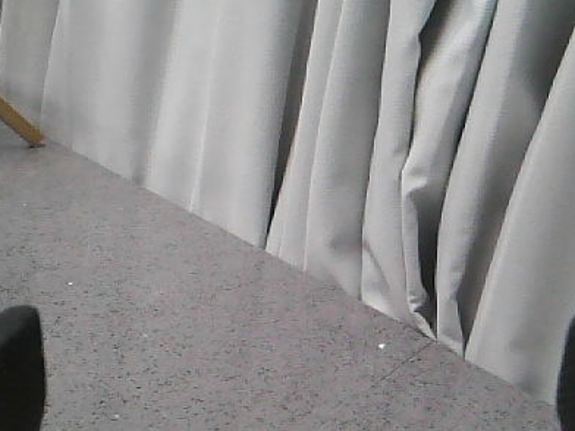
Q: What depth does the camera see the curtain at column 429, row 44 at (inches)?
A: 22.8 in
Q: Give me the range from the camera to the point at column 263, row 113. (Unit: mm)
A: 716 mm
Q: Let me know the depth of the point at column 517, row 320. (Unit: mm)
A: 594 mm
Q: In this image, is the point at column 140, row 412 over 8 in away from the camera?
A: Yes
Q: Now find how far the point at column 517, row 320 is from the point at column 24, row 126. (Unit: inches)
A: 24.1 in
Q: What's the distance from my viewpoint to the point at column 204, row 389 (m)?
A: 0.528 m
